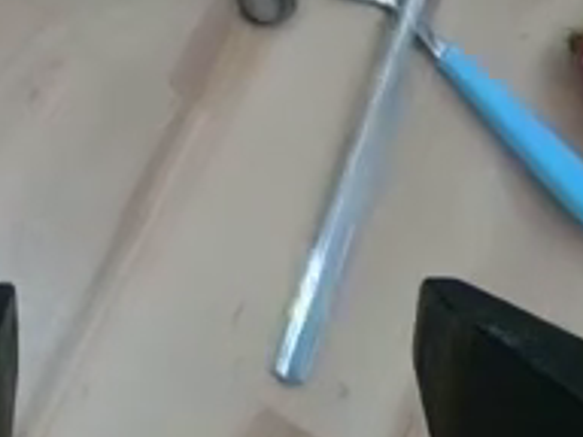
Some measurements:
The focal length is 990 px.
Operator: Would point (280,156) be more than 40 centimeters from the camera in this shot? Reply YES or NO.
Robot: NO.
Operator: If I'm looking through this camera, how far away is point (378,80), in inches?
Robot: It's 12 inches away.
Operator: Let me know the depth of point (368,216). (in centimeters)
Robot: Its depth is about 31 centimeters.
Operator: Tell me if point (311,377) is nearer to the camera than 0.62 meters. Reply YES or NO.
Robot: YES.
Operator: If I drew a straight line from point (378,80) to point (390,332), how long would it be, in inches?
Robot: That's roughly 3 inches.
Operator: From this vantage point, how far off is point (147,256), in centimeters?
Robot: Roughly 27 centimeters from the viewpoint.
